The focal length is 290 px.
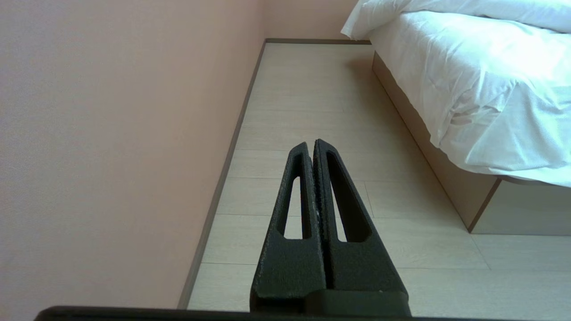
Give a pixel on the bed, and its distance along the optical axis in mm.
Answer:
(503, 210), 875 mm

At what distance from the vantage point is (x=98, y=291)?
414 mm

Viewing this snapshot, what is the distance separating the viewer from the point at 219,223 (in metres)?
0.993

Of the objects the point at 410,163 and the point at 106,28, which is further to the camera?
the point at 410,163

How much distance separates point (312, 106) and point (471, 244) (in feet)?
3.478

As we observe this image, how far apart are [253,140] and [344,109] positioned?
0.593 meters

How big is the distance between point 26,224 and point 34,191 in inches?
1.35

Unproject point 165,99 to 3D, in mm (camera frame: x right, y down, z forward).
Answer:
(-258, -137, 620)

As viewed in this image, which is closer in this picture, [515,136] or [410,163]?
[515,136]

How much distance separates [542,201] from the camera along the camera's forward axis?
2.782 feet

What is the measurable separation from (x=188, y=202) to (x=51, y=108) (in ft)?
1.591

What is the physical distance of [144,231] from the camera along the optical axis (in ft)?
1.787

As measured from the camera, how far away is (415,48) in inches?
39.59

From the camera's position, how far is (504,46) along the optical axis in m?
0.712

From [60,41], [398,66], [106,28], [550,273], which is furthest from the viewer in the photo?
[398,66]

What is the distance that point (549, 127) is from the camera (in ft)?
2.138

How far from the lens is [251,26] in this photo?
181.1 centimetres

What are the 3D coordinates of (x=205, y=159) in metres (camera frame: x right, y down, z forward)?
(-0.256, -0.014, 0.928)
